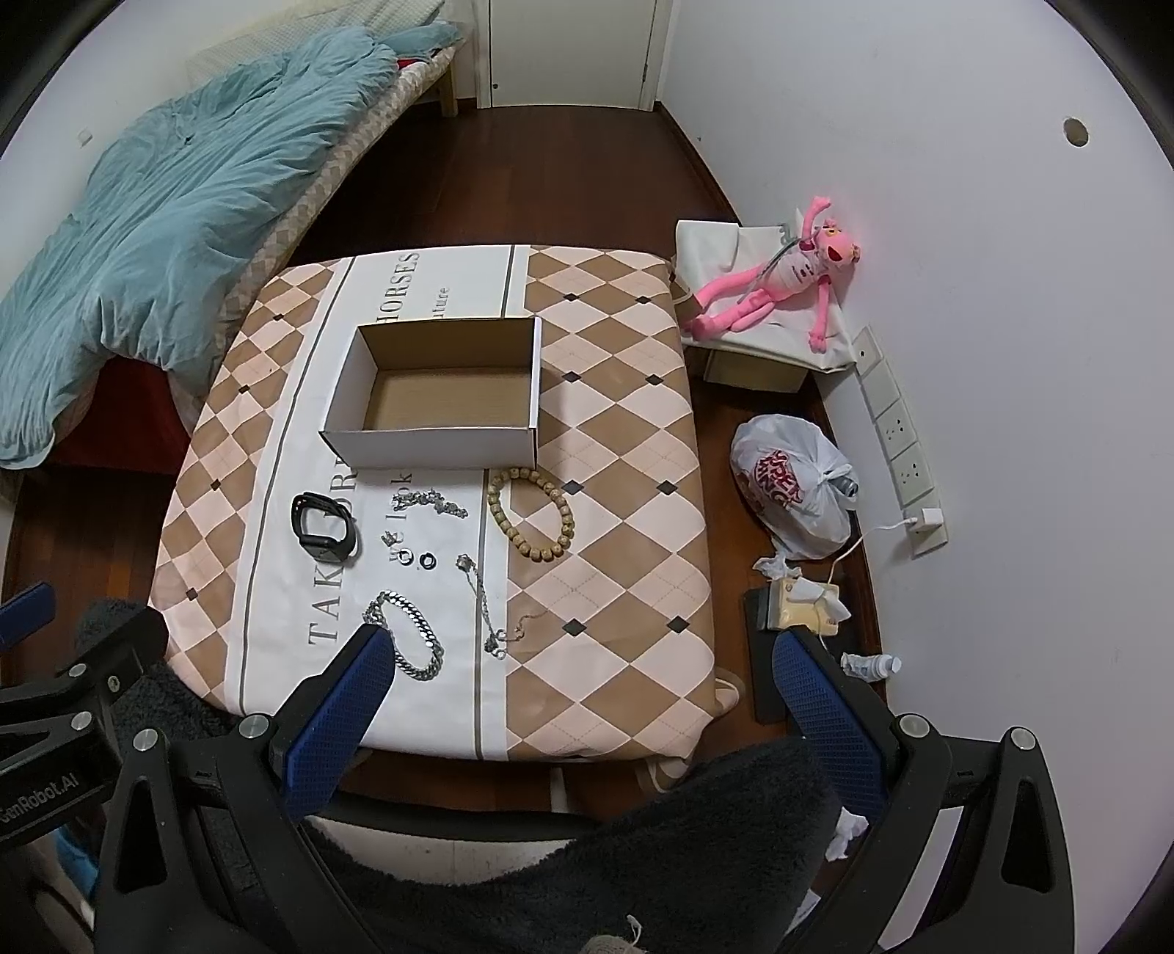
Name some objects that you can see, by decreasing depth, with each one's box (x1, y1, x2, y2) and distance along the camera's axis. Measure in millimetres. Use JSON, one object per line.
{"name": "white plastic bag", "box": [731, 415, 858, 559], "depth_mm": 706}
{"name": "pink panther plush toy", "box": [689, 197, 860, 353], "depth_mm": 679}
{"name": "plastic bottle", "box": [841, 654, 902, 682], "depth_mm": 634}
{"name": "white power adapter", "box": [911, 507, 944, 534], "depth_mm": 552}
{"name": "white cardboard box", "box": [321, 317, 541, 469], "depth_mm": 420}
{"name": "silver necklace", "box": [393, 488, 468, 519], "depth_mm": 377}
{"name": "silver necklace", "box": [456, 554, 537, 660], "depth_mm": 338}
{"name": "black smart band", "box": [291, 492, 357, 563], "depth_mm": 337}
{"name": "silver necklace", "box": [363, 591, 444, 682], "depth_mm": 336}

